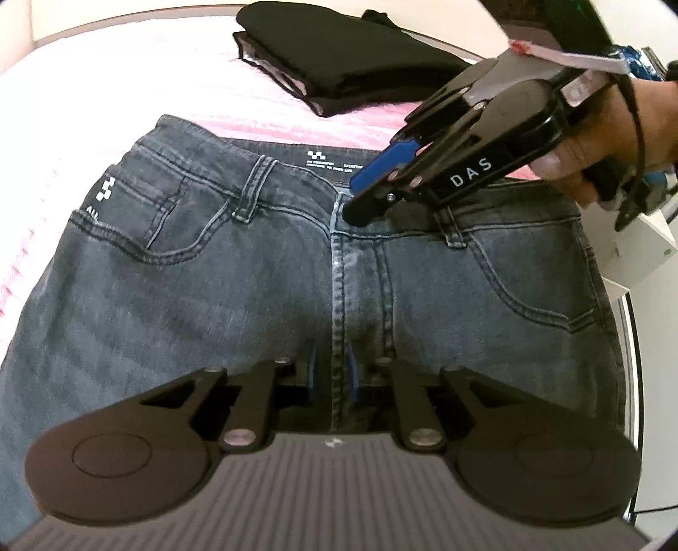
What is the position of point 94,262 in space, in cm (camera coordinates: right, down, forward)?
(-15.4, -1.1, 15.3)

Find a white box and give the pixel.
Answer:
(636,254)

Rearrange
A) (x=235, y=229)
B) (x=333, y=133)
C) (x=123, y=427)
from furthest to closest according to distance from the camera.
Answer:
(x=333, y=133)
(x=235, y=229)
(x=123, y=427)

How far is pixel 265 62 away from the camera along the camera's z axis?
278mm

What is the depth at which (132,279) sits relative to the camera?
0.509 ft

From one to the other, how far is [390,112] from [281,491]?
315 mm

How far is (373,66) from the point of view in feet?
0.837

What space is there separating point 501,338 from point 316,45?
1.080 ft

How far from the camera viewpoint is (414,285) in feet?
0.603

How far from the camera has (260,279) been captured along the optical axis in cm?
16.1

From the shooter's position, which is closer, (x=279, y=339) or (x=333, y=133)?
(x=279, y=339)

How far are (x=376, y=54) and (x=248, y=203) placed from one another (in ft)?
0.770

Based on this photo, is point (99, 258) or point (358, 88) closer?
point (99, 258)

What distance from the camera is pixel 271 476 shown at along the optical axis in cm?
5.3

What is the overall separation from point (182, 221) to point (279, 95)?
18.0 centimetres

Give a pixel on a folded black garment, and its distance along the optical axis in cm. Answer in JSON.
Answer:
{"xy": [339, 59], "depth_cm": 25.4}

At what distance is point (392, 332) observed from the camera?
0.164m

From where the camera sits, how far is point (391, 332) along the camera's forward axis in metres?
0.164

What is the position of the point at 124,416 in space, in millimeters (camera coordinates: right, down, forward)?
(-55, 34, 60)
